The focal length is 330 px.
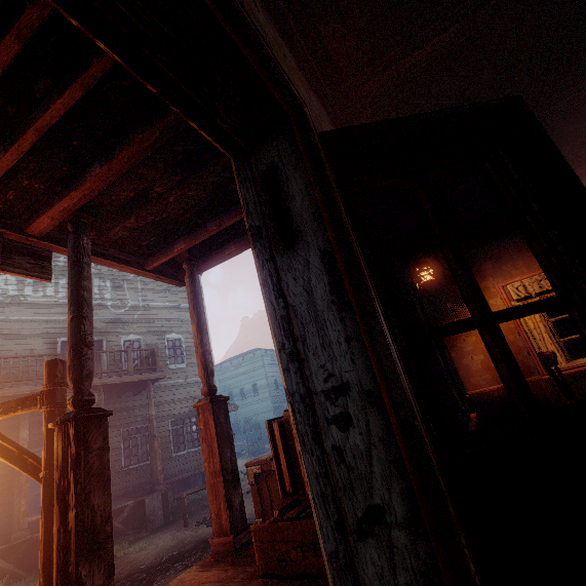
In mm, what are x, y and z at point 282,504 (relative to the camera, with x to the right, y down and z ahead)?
(-129, 2547, 3983)

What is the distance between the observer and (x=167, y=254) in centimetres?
457

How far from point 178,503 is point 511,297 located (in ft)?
41.5

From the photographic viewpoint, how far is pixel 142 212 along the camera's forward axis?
3883mm

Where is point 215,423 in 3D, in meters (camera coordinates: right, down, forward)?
(-0.95, 1.58, 3.97)

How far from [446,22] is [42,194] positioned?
4082mm

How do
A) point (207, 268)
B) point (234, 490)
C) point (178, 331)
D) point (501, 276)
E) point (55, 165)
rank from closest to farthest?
point (55, 165)
point (234, 490)
point (207, 268)
point (501, 276)
point (178, 331)

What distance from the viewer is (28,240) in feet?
11.5

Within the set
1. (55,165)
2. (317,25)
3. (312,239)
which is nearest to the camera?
(312,239)

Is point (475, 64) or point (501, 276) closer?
point (475, 64)

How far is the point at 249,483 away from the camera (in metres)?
4.20

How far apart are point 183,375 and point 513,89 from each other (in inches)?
625

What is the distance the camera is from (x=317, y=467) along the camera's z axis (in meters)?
0.90

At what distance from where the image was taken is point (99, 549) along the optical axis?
245 cm

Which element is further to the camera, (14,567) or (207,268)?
(14,567)

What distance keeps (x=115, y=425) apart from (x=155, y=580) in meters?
8.41

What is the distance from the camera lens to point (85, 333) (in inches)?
119

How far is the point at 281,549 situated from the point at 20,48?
11.5 ft

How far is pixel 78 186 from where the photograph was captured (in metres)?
3.07

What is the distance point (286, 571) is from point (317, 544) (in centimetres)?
30

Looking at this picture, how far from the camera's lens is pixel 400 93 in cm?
338

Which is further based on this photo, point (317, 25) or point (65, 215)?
point (65, 215)

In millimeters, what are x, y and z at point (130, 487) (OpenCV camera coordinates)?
(-6345, 7611, 12771)
